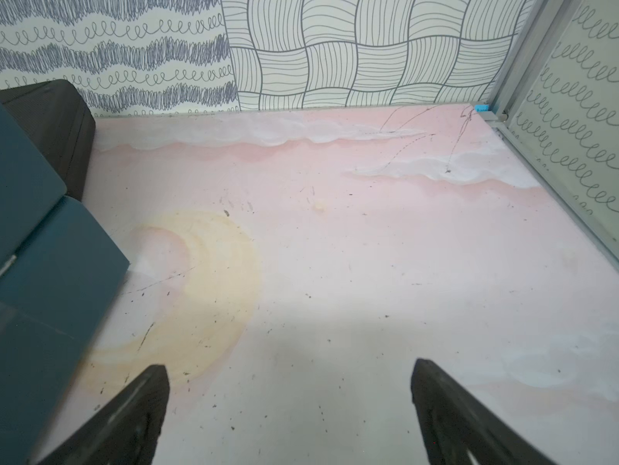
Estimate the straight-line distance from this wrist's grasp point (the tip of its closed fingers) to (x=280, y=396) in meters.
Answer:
0.071

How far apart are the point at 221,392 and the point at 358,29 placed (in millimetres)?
392

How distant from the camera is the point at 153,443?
0.083 m

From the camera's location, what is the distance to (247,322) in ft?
0.589

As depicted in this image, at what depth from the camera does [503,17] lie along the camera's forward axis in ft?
1.109

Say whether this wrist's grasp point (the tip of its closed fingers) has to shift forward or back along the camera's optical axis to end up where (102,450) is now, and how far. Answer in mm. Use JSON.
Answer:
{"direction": "back", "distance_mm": 37}

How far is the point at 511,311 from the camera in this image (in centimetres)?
19.1

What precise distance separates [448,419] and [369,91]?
15.69 inches

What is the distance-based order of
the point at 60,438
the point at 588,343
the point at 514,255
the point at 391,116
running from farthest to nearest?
the point at 391,116
the point at 514,255
the point at 588,343
the point at 60,438

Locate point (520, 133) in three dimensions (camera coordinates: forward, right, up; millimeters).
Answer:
(390, 293, 130)

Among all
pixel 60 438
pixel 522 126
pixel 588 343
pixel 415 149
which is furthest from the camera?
pixel 522 126

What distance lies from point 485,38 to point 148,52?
0.448 m

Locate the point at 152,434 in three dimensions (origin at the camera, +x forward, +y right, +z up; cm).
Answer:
(8.2, -5.2, -6.2)

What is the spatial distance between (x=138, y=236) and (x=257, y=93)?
10.45 inches

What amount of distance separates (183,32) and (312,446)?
1.401 ft

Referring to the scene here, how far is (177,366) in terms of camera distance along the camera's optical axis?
0.526ft

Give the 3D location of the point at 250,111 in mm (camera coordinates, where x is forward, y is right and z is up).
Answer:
(384, -91, 170)

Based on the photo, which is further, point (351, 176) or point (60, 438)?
point (351, 176)

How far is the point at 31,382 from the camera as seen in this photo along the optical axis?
124 mm

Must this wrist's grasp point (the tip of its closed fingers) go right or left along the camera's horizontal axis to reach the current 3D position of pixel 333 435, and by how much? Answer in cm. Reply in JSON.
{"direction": "right", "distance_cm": 2.0}

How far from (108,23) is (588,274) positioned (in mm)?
551

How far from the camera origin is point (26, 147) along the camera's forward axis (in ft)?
0.383

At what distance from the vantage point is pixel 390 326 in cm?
18.1

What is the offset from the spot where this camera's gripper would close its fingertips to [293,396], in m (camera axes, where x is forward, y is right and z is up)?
(0.058, -0.002, -0.040)

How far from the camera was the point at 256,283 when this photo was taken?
0.651ft

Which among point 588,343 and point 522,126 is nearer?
point 588,343
